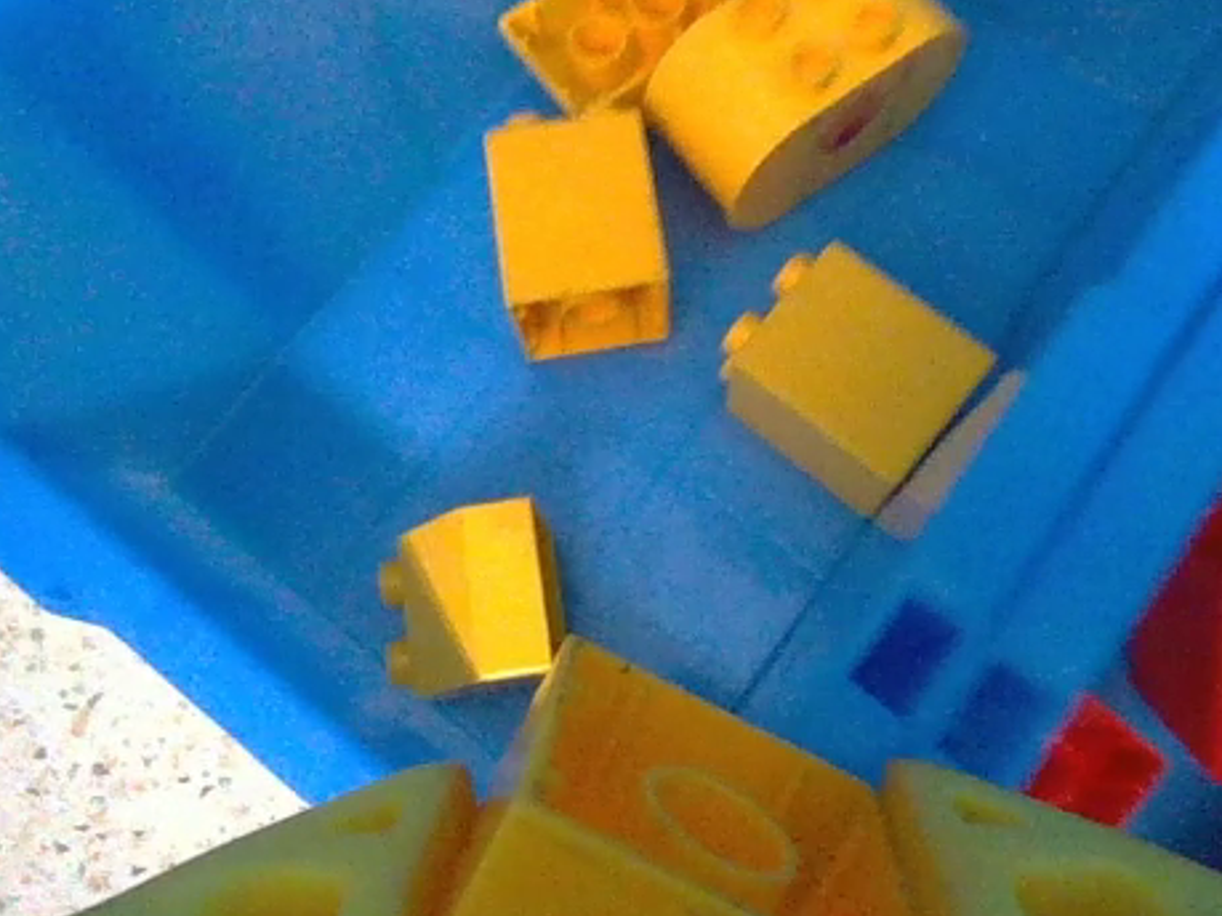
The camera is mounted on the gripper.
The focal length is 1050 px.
Drag the yellow lego near (813, 67) horizontally toward the nearest side edge of the frame. Which of its sides is at the back, left or right?
left
To slide the yellow lego near (813, 67) toward the centre of the photo, which side of it should I push, right or left?
right
In standard image coordinates, where y grows downward, which of the yellow lego near (813, 67) or the small cube near (855, 374) has the larger y value?
the small cube
If the image is split into two equal columns numbered 0 and 1 from the left, which holds the small cube near (855, 374), column 0 or column 1?
column 1
